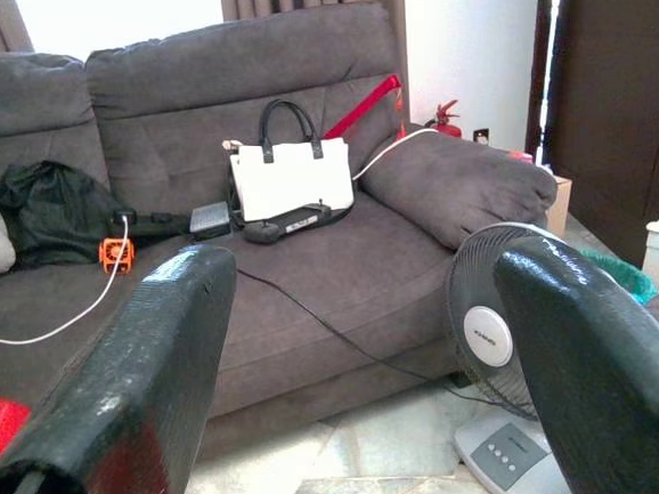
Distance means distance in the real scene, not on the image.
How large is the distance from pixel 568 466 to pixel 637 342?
2.8 centimetres

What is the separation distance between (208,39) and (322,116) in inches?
14.22

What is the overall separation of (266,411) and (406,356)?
317 mm

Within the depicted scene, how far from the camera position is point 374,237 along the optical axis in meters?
1.007

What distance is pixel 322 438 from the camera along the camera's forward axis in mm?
1075

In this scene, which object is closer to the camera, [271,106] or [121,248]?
[121,248]

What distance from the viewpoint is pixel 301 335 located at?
34.49 inches

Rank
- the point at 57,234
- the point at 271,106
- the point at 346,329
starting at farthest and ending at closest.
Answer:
the point at 271,106, the point at 57,234, the point at 346,329

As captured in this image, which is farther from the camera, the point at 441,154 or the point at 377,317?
the point at 441,154

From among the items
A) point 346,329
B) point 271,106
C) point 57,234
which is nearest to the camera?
point 346,329

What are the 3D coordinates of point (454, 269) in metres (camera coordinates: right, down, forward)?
(0.225, 0.041, 0.834)

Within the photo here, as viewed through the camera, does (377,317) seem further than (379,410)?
No

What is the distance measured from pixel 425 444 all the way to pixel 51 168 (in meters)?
1.052

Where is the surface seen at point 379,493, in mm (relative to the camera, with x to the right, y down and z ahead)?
(100, 500, 947)

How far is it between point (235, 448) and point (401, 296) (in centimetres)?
47.6

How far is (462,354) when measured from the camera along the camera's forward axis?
82.8 cm

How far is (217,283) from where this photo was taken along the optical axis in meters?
0.088

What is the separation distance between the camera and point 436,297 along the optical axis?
3.063 ft

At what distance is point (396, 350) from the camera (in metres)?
0.966

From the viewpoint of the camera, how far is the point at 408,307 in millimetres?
923

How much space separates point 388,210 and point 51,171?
78.7 centimetres

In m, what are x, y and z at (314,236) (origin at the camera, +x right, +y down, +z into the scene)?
(-0.034, -0.023, 1.014)

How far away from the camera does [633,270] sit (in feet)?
3.554
